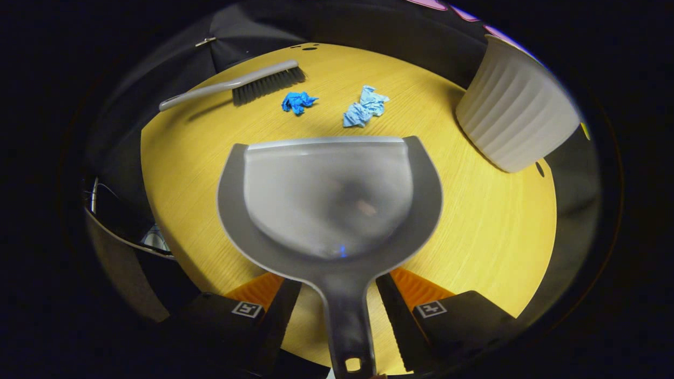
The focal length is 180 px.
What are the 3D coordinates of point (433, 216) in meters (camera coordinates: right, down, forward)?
(0.092, 0.028, 0.144)

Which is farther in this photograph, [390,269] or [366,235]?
[366,235]

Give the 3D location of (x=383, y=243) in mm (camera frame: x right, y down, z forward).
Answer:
(46, 61, 158)

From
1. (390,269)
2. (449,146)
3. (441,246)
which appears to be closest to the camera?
(390,269)

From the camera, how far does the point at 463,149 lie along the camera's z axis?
0.746ft

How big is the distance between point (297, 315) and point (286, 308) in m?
0.073

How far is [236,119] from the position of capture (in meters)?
0.246

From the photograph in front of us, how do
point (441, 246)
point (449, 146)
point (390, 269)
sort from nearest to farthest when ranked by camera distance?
point (390, 269) → point (441, 246) → point (449, 146)

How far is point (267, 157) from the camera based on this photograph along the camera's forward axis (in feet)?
0.613

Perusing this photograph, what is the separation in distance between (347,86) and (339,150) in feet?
0.666

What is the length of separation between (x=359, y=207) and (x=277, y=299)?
0.407 feet

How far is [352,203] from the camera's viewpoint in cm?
17.7

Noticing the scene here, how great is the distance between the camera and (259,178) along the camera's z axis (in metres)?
0.180

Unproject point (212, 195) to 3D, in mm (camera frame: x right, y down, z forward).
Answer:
(-164, 8, 186)

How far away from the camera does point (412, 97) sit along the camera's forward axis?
28.0cm

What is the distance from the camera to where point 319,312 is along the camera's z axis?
133mm

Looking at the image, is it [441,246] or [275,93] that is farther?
[275,93]

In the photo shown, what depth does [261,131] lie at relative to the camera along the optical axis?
0.230m

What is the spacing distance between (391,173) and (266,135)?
18.2 cm

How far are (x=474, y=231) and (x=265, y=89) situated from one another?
444 mm

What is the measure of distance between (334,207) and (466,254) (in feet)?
0.594

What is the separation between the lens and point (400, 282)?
0.336ft
